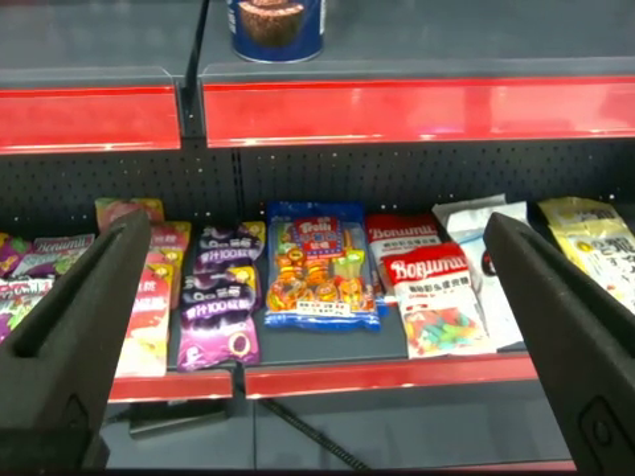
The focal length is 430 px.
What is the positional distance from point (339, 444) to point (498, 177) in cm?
59.2

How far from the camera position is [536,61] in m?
0.292

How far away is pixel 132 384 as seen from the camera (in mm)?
539

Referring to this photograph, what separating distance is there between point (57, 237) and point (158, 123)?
58.1cm

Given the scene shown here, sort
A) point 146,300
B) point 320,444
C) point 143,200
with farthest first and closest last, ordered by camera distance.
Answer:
point 320,444
point 143,200
point 146,300

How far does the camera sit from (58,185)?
0.674 meters

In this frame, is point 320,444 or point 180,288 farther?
point 320,444

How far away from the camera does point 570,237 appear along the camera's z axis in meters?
0.725

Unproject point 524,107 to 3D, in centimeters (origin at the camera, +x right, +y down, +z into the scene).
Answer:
(13.6, -8.6, 29.6)

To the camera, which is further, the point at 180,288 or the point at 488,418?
the point at 488,418

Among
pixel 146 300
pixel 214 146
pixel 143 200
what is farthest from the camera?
pixel 143 200

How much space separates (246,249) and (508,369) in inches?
16.37

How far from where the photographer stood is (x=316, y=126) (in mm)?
284

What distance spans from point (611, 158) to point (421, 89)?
659 mm

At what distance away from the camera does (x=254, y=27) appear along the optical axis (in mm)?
274

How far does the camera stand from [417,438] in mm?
895

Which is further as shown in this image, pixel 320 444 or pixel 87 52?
pixel 320 444

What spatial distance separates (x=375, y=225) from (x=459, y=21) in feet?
1.392

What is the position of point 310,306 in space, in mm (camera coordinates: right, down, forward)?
(-11, 95, 596)

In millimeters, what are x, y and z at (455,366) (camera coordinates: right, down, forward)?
(189, 178, 605)

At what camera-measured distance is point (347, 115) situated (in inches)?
11.15

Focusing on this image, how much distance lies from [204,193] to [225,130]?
17.78 inches

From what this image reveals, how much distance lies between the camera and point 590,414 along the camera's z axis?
92mm
